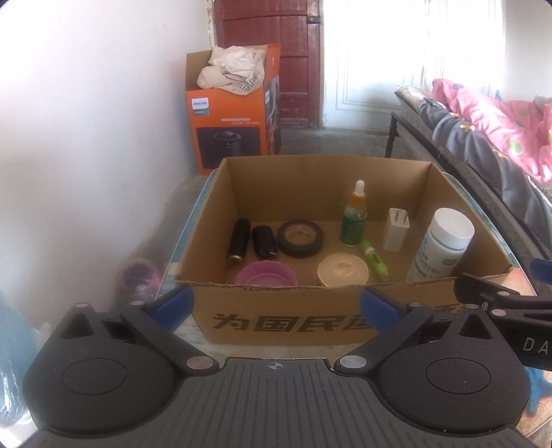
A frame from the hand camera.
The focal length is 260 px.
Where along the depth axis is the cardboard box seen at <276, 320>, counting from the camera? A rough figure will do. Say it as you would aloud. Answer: Twenty centimetres
